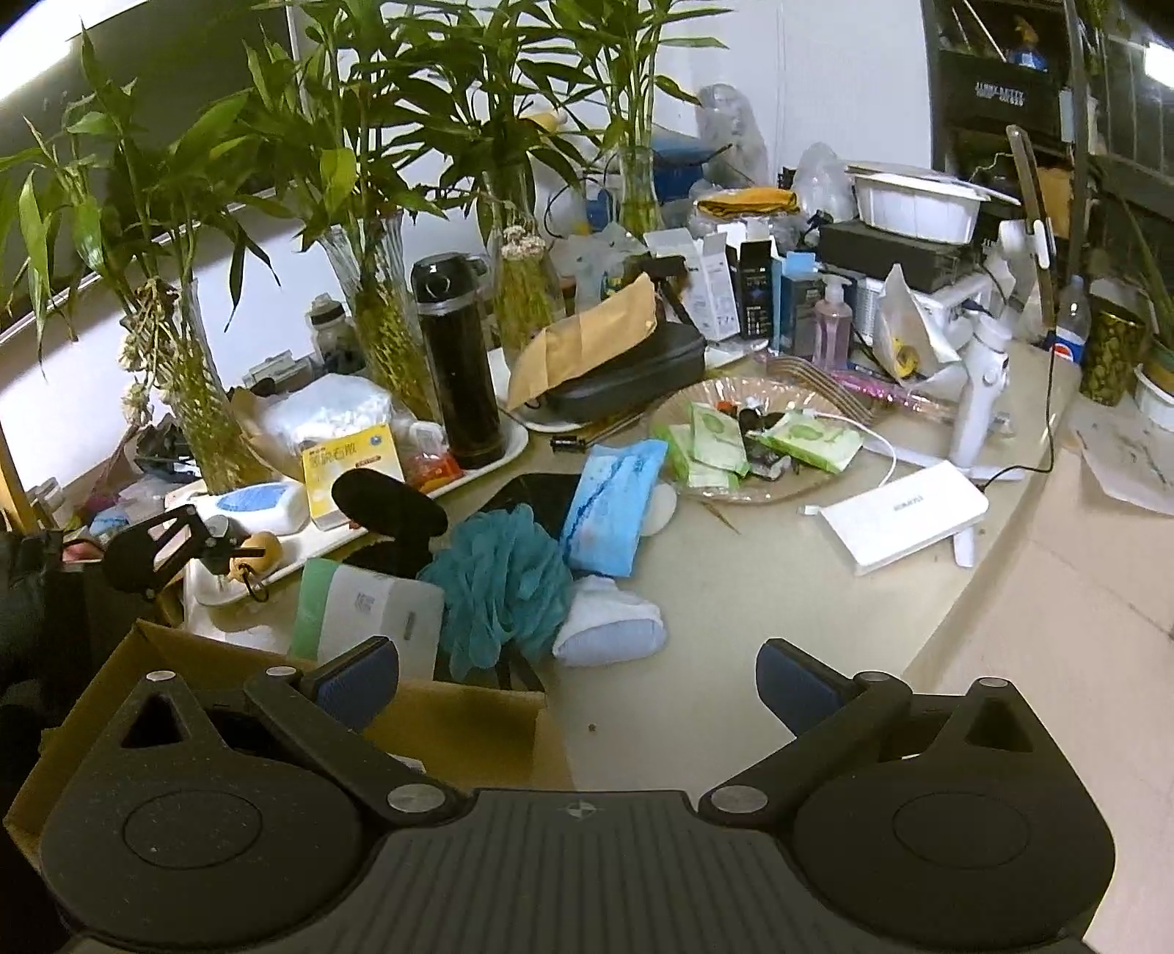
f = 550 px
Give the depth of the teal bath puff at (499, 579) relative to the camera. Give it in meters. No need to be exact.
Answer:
0.34
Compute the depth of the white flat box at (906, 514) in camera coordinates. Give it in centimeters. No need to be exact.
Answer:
43
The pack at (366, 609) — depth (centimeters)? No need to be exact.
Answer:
32
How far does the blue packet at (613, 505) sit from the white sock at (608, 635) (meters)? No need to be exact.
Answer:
0.12
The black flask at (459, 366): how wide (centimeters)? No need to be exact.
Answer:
6
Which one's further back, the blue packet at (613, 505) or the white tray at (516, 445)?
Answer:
white tray
